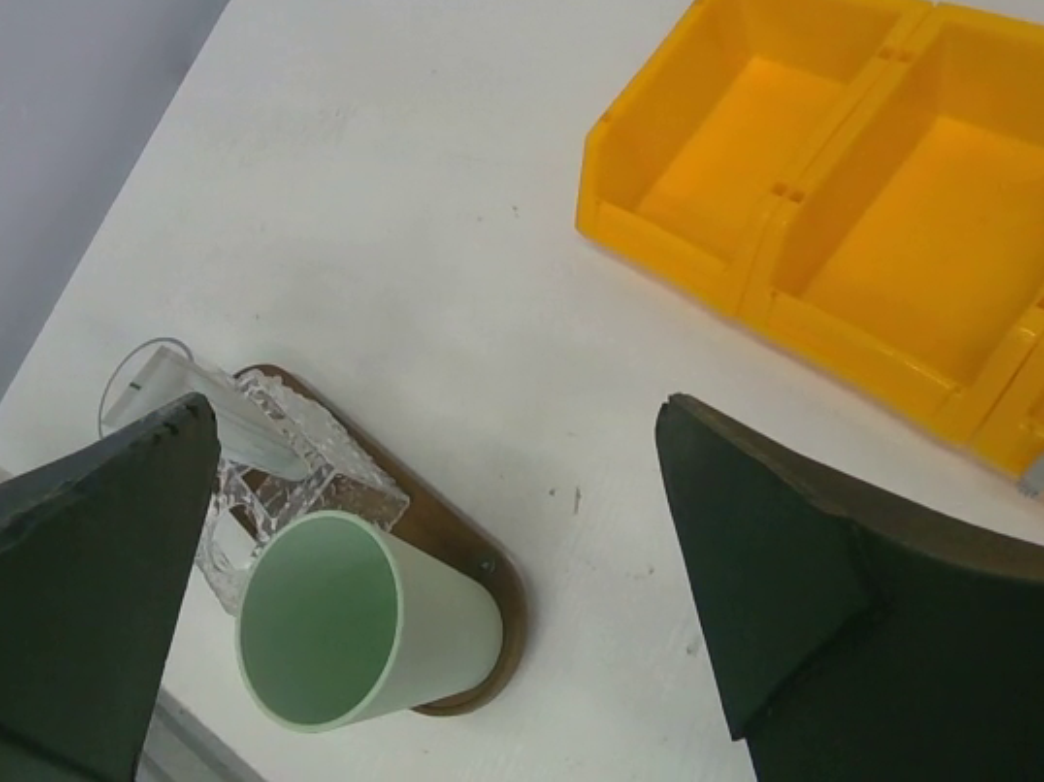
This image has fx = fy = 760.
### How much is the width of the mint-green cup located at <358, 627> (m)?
Around 0.082 meters.

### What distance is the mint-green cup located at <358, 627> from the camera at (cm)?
Around 39.1 centimeters.

